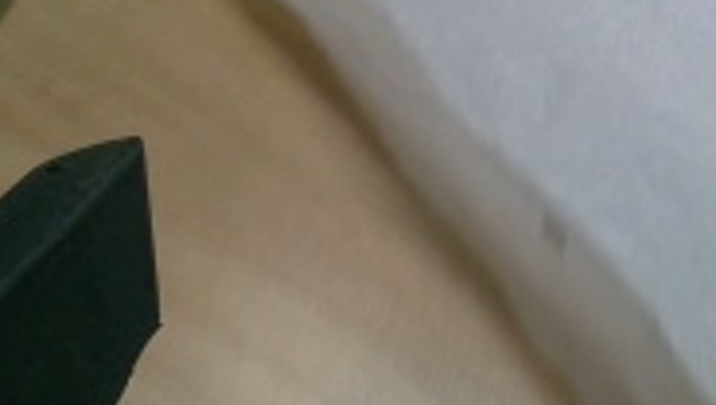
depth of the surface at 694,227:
15.7 cm.
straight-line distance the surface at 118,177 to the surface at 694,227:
11.1 cm.
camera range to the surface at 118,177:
9.1 cm.
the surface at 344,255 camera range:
15.1 cm.
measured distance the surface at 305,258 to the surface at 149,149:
3.7 cm.
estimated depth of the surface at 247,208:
15.5 cm.
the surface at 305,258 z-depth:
15.0 cm.
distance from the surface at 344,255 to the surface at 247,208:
2.0 cm.
